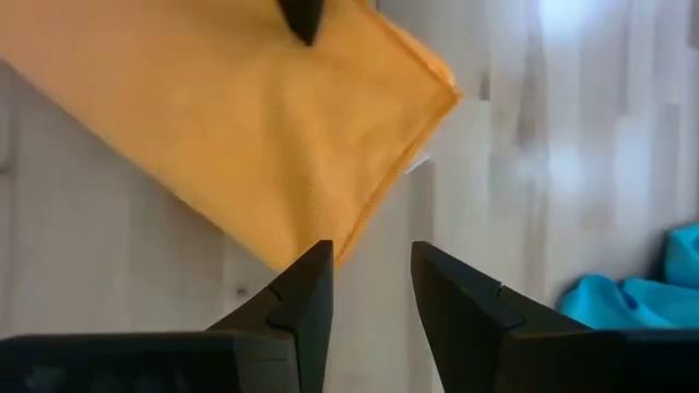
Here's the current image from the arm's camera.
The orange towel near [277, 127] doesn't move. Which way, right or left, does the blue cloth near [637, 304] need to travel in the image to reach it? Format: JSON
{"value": "left"}
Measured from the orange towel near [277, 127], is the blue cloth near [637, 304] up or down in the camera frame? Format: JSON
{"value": "down"}
